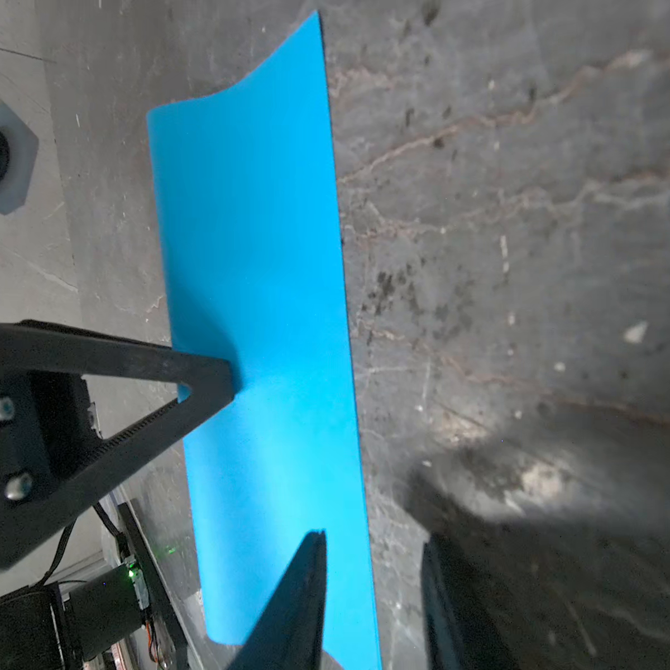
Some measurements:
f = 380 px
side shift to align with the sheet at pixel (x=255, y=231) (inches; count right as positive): -1.5
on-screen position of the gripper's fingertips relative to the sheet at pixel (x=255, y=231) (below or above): below
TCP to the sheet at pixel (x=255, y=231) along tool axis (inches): 2.6
